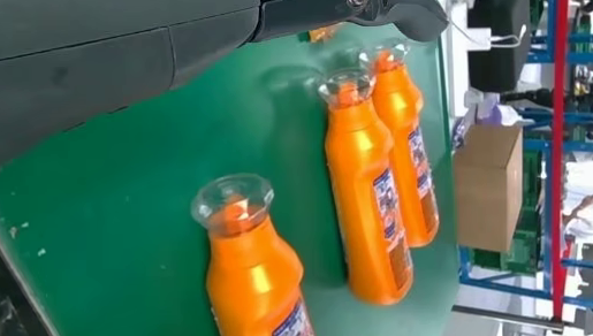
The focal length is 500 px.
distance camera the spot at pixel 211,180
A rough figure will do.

0.40 meters, roughly.

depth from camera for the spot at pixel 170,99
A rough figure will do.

I'd estimate 0.36 meters.

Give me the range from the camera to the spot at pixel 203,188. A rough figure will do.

I'd estimate 0.39 meters.

